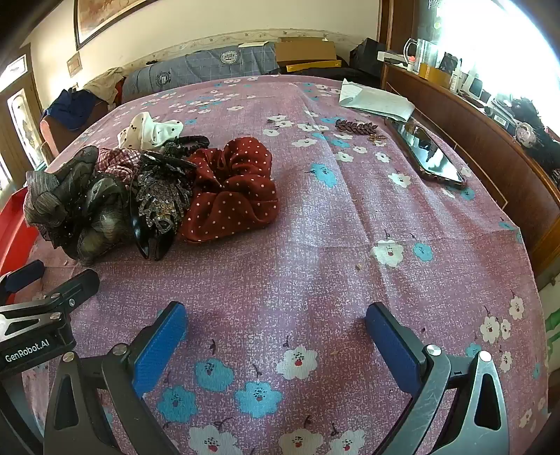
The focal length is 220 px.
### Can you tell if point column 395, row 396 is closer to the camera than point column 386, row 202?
yep

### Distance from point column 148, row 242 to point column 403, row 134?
about 325 millimeters

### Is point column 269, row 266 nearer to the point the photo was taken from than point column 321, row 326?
nope

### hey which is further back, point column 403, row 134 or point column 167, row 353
point column 403, row 134

